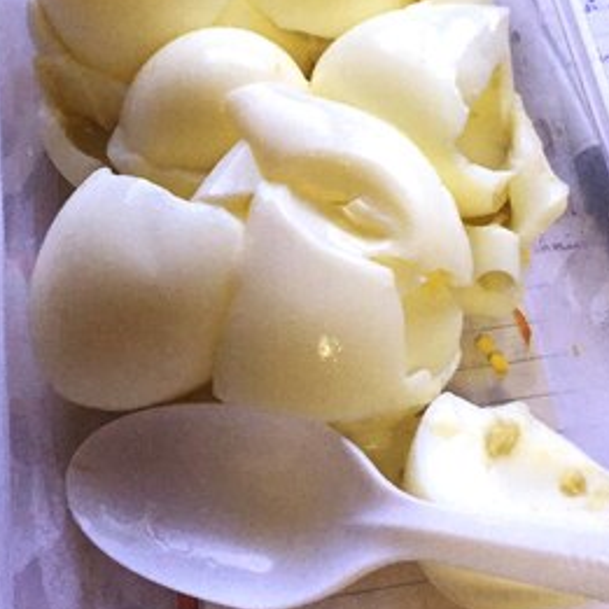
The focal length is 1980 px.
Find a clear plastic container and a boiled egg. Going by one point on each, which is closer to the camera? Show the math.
Clear plastic container: at (570, 304), depth ≈ 35.3 cm
Boiled egg: at (339, 267), depth ≈ 30.5 cm
Depths: 30.5 < 35.3
Answer: boiled egg
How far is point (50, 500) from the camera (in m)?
0.320
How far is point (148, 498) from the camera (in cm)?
31.7
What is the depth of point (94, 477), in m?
0.317
